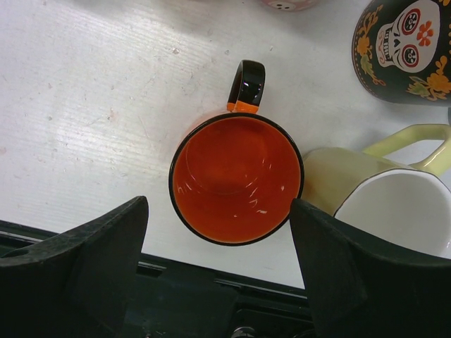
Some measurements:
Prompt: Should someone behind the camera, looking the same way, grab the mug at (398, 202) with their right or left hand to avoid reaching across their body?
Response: right

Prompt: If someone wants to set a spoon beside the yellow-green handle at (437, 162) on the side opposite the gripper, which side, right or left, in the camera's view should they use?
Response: right

